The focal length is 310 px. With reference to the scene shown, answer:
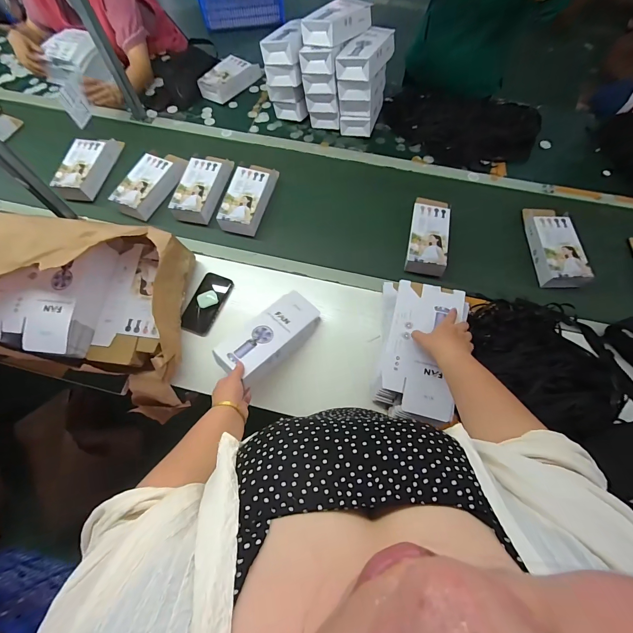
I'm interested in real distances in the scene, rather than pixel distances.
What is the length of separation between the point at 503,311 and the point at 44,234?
1.110 meters

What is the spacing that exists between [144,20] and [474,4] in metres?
1.028

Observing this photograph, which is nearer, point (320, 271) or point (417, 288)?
point (417, 288)

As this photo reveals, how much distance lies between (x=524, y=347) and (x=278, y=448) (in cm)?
55.2

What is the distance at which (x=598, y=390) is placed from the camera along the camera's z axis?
25.61 inches

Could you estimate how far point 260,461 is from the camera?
31.1 cm

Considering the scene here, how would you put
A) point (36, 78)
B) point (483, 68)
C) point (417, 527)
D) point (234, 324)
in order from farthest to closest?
point (36, 78)
point (483, 68)
point (234, 324)
point (417, 527)

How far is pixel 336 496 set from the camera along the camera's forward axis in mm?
271

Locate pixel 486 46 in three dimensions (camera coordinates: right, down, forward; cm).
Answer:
(48.3, -76.7, 88.7)

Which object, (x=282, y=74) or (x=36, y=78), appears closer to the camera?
(x=282, y=74)

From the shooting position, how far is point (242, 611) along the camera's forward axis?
18.9cm

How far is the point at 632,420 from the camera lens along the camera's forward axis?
0.640 meters

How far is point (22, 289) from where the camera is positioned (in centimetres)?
63.9

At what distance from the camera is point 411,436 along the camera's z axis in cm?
32.4

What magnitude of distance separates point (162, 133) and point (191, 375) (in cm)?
78.6

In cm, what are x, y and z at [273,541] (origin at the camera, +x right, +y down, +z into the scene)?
(-3.3, 17.0, 23.4)

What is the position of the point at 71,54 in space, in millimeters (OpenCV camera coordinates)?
(-755, -808, 966)

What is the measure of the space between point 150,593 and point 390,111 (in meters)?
1.255

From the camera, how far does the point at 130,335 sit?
2.275 feet

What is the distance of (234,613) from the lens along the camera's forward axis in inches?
7.36

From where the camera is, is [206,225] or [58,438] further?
[58,438]

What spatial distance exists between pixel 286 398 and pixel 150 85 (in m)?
1.127

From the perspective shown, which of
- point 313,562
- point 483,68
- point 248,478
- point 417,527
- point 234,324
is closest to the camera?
point 313,562
